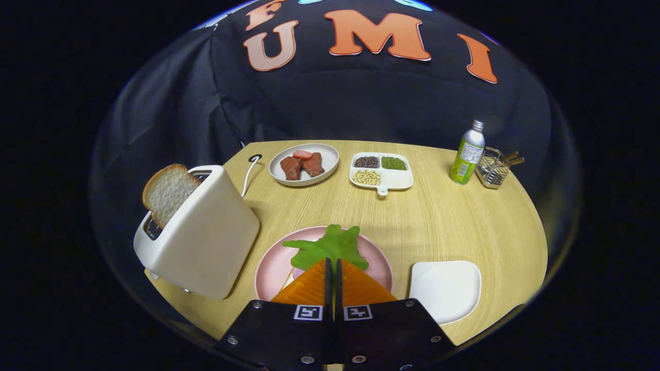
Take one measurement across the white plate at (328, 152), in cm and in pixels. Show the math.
Physical size ~ 20.0 cm
Edge pixels: (270, 171), (338, 158)
Apparent size = sqrt((338 - 270)**2 + (171 - 158)**2) = 69 px
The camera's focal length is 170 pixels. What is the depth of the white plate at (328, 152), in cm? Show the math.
Distance from the camera = focal length * physical size / apparent size = 170 * 20.0 / 69 = 49.3 cm
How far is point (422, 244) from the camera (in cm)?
25.8
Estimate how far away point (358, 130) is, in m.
0.655
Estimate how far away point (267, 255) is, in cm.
23.4
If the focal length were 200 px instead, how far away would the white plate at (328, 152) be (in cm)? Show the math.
Distance from the camera = focal length * physical size / apparent size = 200 * 20.0 / 69 = 58.0 cm
